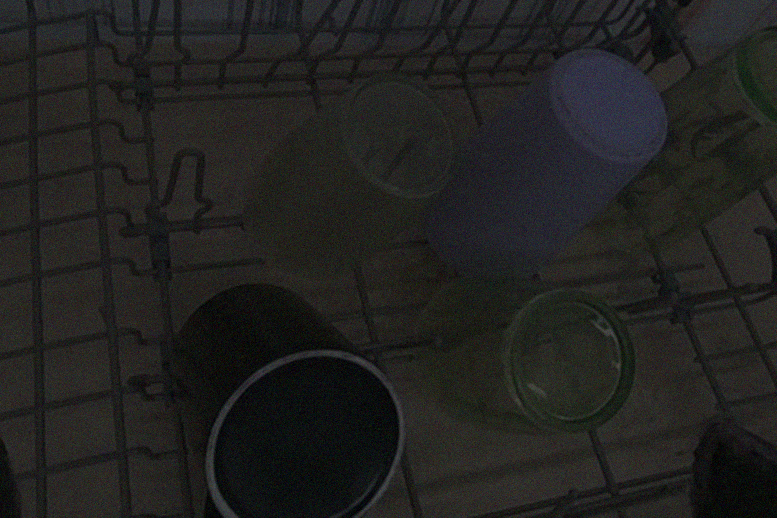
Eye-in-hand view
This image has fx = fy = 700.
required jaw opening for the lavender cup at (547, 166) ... 6.7 cm.
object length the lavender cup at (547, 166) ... 14.3 cm.
